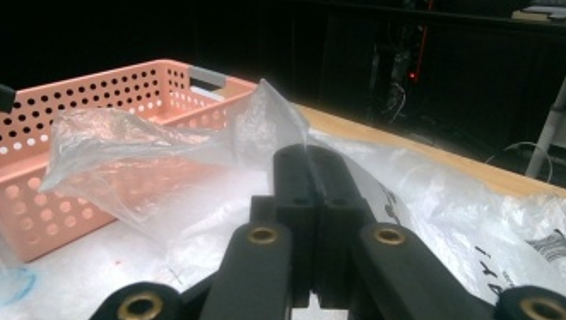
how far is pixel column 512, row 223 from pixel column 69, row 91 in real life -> 0.510m
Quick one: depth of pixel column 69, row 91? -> 0.469m
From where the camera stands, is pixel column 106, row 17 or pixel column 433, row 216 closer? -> Pixel column 433, row 216
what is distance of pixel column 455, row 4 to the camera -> 1.785m
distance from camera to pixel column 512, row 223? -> 0.309m
